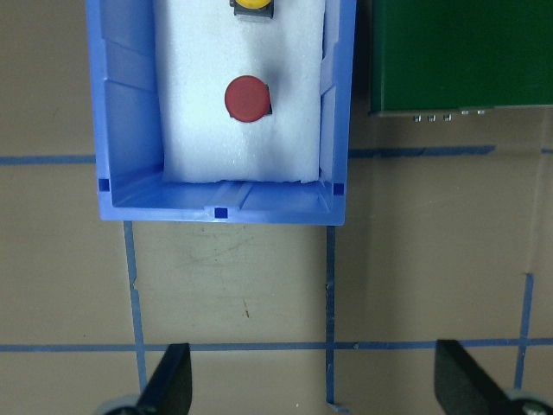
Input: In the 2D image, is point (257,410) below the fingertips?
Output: yep
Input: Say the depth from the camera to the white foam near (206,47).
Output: 398 millimetres
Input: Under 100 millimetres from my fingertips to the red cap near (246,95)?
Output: nope
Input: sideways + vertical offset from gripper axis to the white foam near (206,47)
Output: 87 millimetres to the left and 190 millimetres up
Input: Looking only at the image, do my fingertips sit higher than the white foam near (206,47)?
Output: nope
